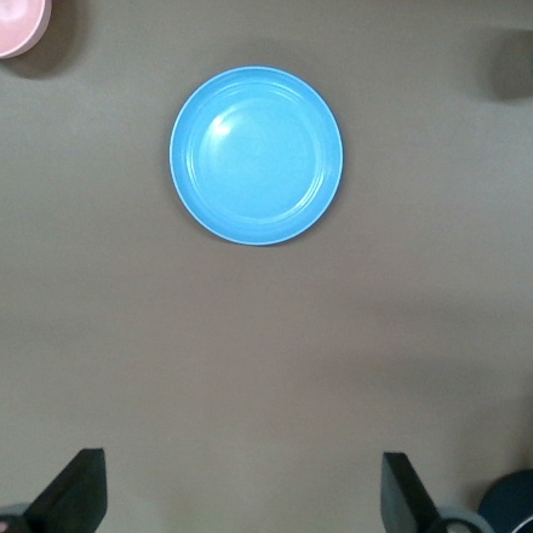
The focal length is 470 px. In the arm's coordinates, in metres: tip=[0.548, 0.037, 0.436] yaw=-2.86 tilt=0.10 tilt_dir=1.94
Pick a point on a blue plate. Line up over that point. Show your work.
Blue plate: at (256, 156)
Going straight down, the gripper lands at: (264, 265)
Gap right in the picture ≈ -0.007 m
Gap up in the picture ≈ 0.132 m
Picture right, in the arm's axes = (cos(yaw), sin(yaw)) = (cos(-2.86), sin(-2.86)) = (-0.961, -0.278)
Picture up, in the arm's axes = (-sin(yaw), cos(yaw)) = (0.278, -0.961)
Move = gap right · picture right + gap up · picture up = -0.007 · (-0.961, -0.278) + 0.132 · (0.278, -0.961) = (0.043, -0.125) m
Target = tip + move = (0.548, 0.037) + (0.043, -0.125) = (0.591, -0.088) m
Length of the move = √(0.043² + (-0.125)²) = 0.132 m
Already lined up (within 0.02 m)? 0.132 ≥ 0.02, so no
